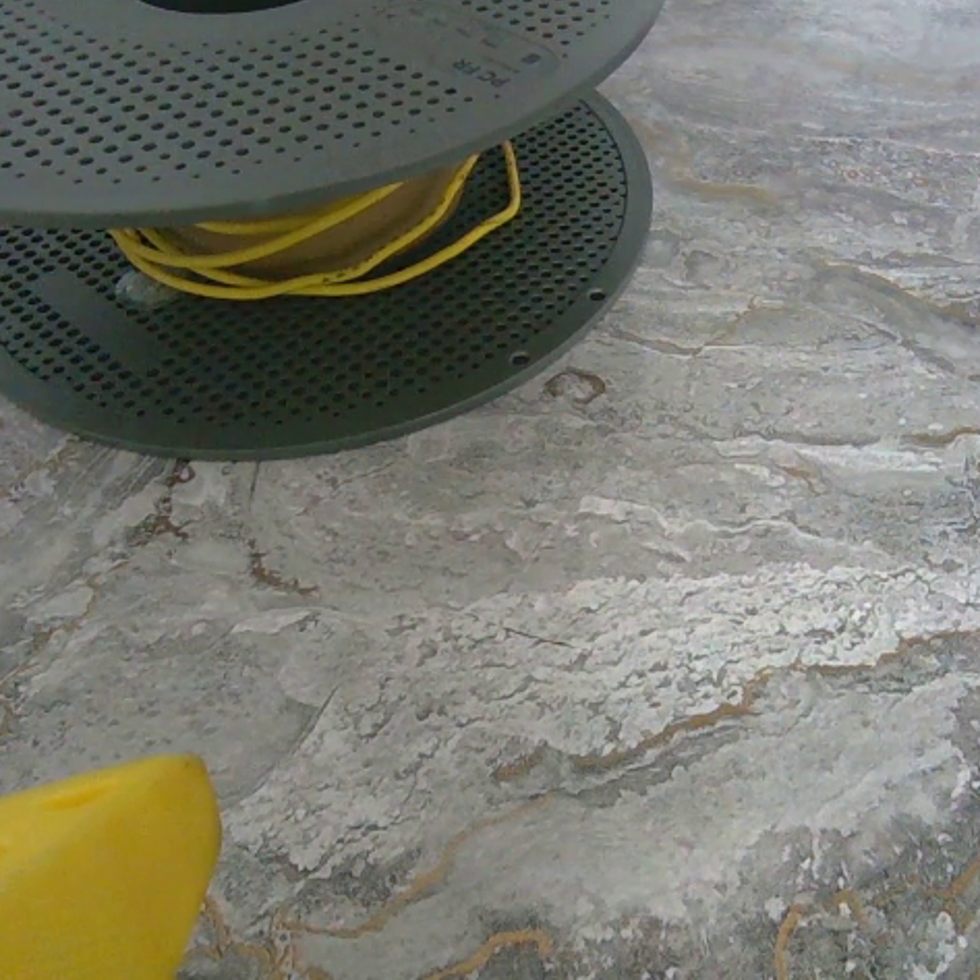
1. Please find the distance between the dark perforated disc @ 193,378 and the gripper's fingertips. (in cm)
15.6
